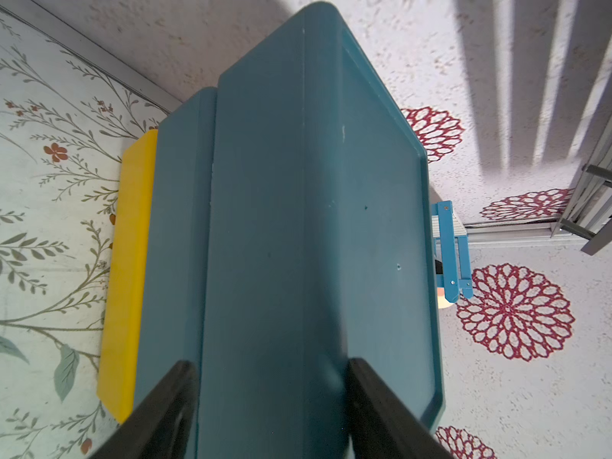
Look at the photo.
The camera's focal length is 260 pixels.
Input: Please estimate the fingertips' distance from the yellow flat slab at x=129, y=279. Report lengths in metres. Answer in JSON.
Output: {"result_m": 0.140}
